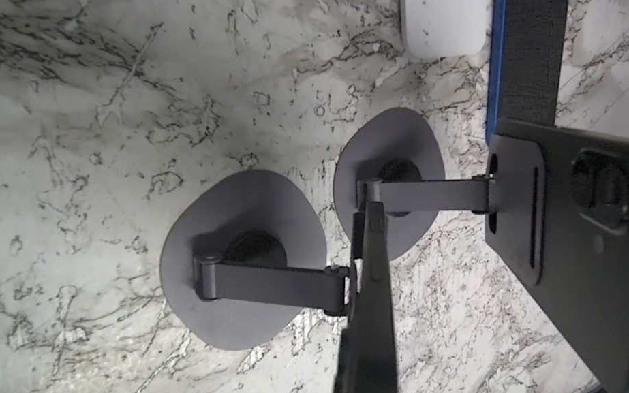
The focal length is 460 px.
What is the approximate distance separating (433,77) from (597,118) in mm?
200

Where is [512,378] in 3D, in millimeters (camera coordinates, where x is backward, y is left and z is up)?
(-380, -174, -149)

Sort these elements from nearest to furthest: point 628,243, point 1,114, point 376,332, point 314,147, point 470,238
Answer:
point 376,332 → point 628,243 → point 1,114 → point 314,147 → point 470,238

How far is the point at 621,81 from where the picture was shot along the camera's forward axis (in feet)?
1.271

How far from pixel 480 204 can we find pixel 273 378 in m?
0.143

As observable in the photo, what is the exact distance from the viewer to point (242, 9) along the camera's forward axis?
0.212m

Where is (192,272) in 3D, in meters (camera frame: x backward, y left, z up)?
(-0.218, 0.056, -0.034)

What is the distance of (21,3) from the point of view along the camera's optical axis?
0.173m

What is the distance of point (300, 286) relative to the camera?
0.629 feet

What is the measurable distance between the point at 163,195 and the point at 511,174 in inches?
6.22

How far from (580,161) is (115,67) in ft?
0.574

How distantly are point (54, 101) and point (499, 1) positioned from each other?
0.253 meters

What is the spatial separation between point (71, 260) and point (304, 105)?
0.402 feet

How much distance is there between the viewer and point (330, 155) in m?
0.247

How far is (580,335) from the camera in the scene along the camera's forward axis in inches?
5.81

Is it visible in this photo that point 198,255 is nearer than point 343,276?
No

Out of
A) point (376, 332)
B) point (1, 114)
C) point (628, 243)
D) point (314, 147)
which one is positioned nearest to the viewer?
point (376, 332)

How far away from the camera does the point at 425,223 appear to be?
11.45 inches

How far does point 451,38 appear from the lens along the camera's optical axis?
26.7 centimetres

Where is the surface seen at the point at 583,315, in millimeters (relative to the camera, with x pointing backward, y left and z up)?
(-145, -91, -38)

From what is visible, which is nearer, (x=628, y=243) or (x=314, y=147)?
(x=628, y=243)

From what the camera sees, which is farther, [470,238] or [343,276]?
[470,238]

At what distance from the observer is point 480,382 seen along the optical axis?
355 mm
